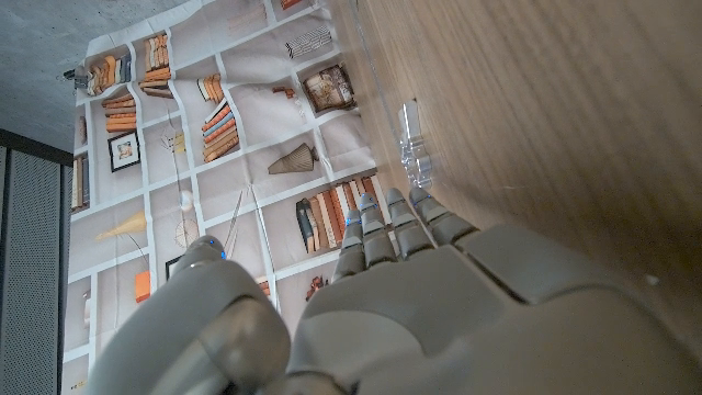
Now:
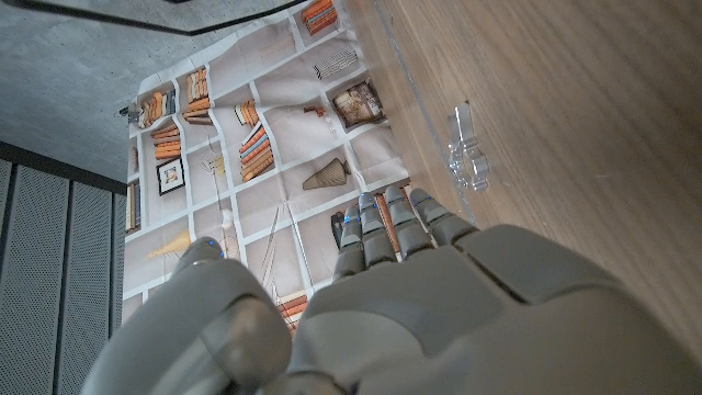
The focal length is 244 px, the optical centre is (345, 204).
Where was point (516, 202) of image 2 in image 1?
[451, 203]
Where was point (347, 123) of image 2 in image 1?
[317, 107]
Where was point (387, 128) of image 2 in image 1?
[357, 116]
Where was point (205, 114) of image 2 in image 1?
[165, 86]
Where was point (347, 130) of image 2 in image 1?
[316, 114]
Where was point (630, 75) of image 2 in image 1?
[528, 93]
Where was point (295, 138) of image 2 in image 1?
[262, 119]
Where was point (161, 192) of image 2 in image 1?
[113, 168]
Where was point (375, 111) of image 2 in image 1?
[347, 97]
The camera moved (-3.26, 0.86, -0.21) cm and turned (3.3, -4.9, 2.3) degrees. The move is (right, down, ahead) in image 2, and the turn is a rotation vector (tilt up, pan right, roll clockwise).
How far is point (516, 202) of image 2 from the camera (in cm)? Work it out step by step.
Same point in image 1: (451, 203)
Lens distortion: small
With the camera's turn undone = (451, 203) rotated by (-3.3, 4.9, -2.3) degrees = (477, 212)
Parallax in x = 477 - 516 = -39 px
Pixels from centre = 477 - 345 = 132 px
Depth = (focal length * move right - pixels from centre * move ahead) / parallax = (244 * (-3.26) - 132 * (-0.21)) / (-39) = (-795.44 - (-27.72)) / (-39) = -767.72 / (-39) = 19.7 cm
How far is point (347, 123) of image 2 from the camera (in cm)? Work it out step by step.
Same point in image 1: (317, 107)
Lens distortion: small, but non-square pixels can throw off triangulation
Estimated depth ≈ 67.1 cm
